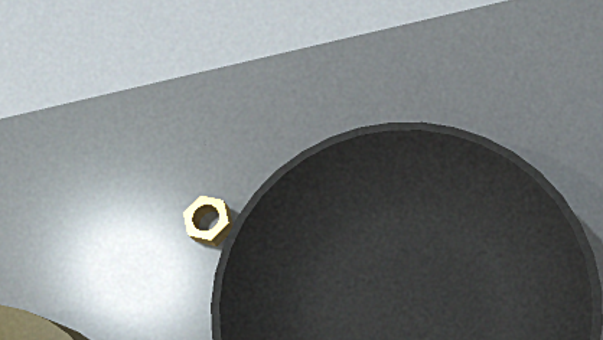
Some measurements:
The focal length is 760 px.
<question>Say the depth of the nut near 199,212. (Unit: cm) Answer in a sentence.</question>
<answer>Looking through the camera, the nut near 199,212 is about 29.0 cm away.</answer>
<question>What's nearer the camera in this picture, the spot at pixel 554,321 or the spot at pixel 140,326? Answer in a sentence.</question>
<answer>Of the spot at pixel 140,326 and the spot at pixel 554,321, the one nearer the lens is the spot at pixel 554,321.</answer>
<question>Depth ordering question: the bowl near 407,309 in front of the spot at pixel 283,16 relative to the camera?</question>
<answer>yes</answer>
<question>Estimate depth: the spot at pixel 423,110. (Unit: cm) Answer in a sentence.</question>
<answer>The estimated depth of the spot at pixel 423,110 from the camera is 29.3 cm.</answer>
<question>Has the spot at pixel 157,190 got more than 15 cm of space between it and the camera?</question>
<answer>yes</answer>
